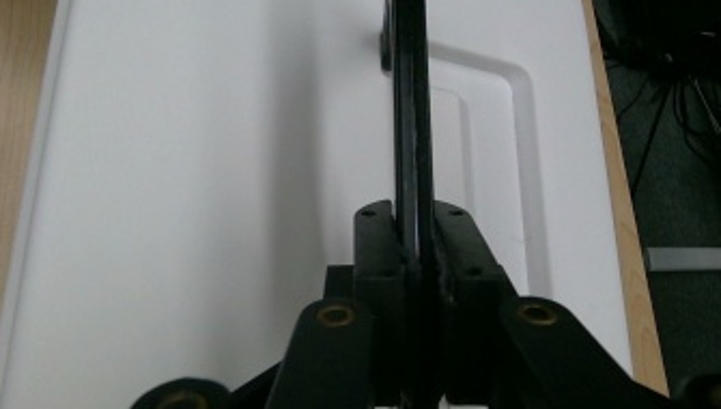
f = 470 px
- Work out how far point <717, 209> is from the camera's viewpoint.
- 59.9 inches
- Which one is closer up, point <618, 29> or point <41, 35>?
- point <41, 35>
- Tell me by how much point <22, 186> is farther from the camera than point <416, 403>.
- 6.5 inches
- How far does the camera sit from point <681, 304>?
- 53.7 inches
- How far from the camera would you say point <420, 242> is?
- 3.5 inches
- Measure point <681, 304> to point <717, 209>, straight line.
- 15.6 inches
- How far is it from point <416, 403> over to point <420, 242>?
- 1.2 inches
